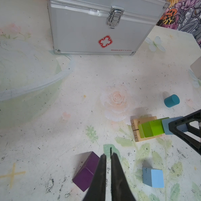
**Question:** I'm wondering whether the loose light-blue cube @ (153, 177) is less wide than 100mm. Reply YES or NO.
**Answer:** YES.

**Question:** What distance separates the purple roof-shaped block @ (87, 171) from the camera (millimetres)?
**Answer:** Around 194mm.

